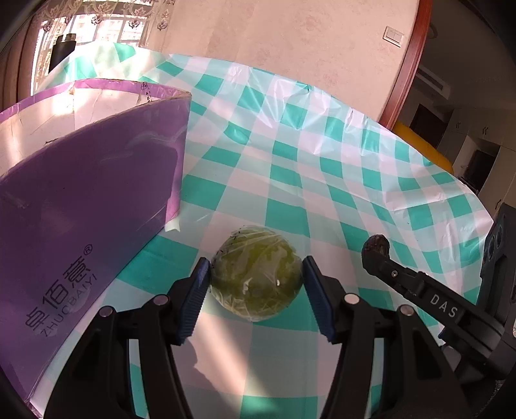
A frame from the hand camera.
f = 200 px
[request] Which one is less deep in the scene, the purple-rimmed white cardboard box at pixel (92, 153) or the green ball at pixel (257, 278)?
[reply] purple-rimmed white cardboard box
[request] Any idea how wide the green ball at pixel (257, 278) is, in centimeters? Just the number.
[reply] 5.0
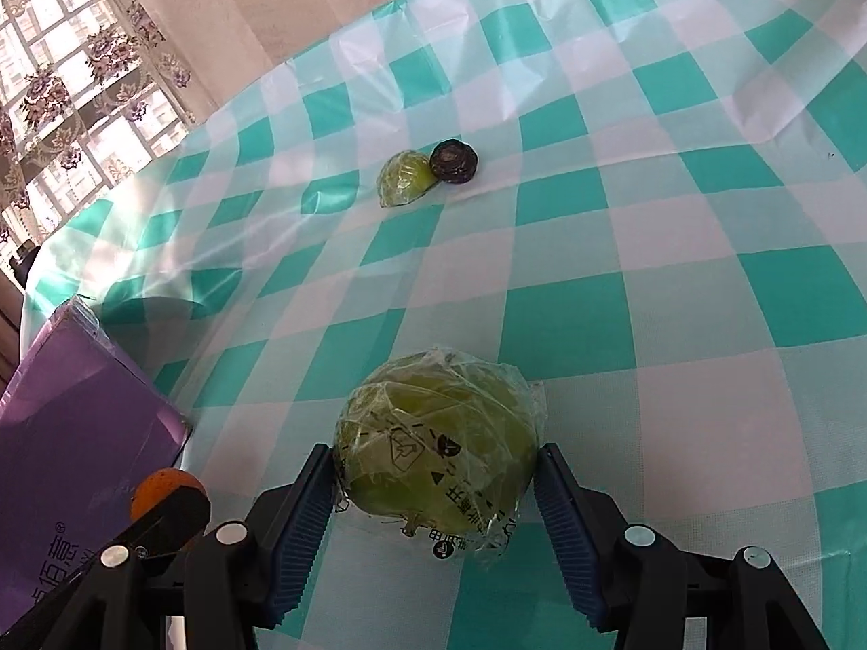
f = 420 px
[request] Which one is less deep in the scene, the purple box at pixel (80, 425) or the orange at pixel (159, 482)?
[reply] orange
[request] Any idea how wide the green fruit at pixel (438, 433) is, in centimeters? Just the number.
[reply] 5.4
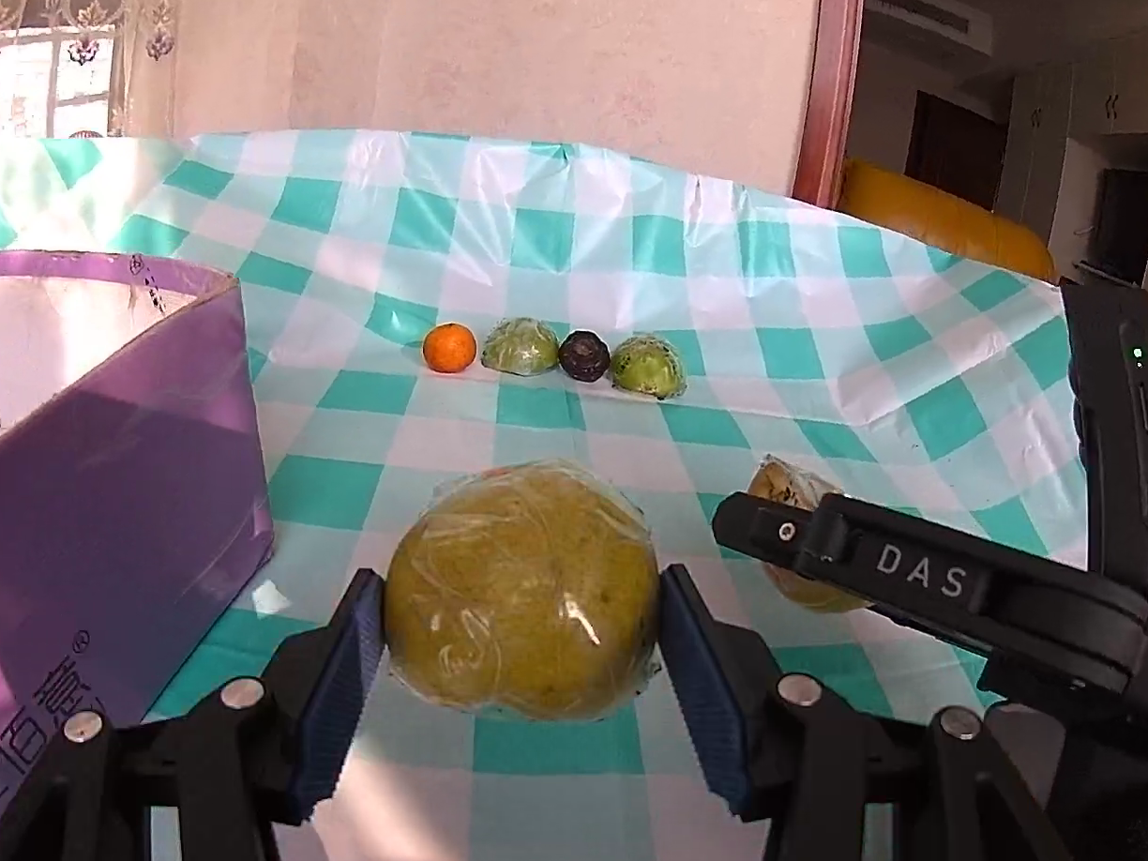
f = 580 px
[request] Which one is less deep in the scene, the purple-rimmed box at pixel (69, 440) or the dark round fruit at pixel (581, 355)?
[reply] purple-rimmed box
